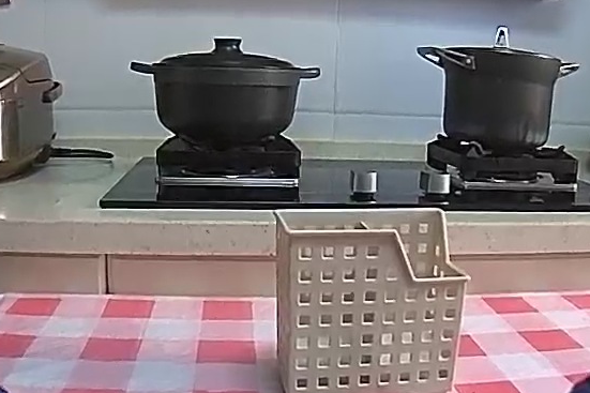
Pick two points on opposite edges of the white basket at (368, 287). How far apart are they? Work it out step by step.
Real size ≈ 14.9 cm
Edge pixels: (277, 308), (462, 306)
Apparent size = √((462 − 277)² + (308 − 306)²) = 185 px
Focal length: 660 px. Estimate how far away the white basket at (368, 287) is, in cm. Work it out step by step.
Distance = focal length × real size ÷ apparent size = 660 × 14.9 ÷ 185 = 53.2 cm
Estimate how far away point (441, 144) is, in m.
1.128
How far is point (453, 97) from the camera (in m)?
1.083
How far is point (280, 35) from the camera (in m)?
1.318
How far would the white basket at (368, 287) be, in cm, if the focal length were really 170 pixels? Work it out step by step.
Distance = focal length × real size ÷ apparent size = 170 × 14.9 ÷ 185 = 13.7 cm
